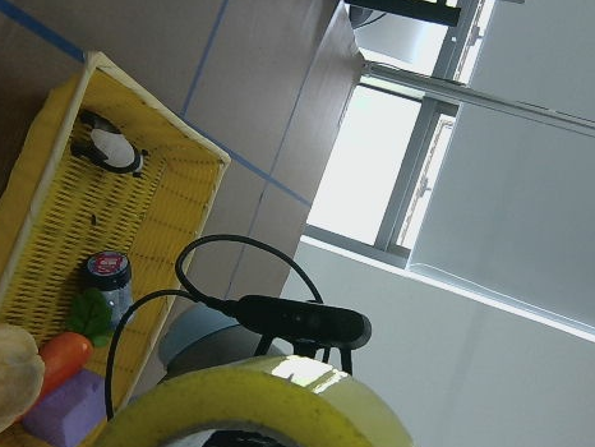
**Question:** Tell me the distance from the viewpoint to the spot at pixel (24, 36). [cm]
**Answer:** 47.9 cm

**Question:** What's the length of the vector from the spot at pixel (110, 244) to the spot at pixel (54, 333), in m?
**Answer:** 0.111 m

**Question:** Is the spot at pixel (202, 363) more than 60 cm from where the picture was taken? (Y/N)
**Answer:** N

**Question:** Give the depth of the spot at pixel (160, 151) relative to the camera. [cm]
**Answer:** 69.0 cm

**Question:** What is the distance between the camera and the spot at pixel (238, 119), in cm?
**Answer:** 91.5 cm

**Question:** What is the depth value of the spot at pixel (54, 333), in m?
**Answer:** 0.644 m

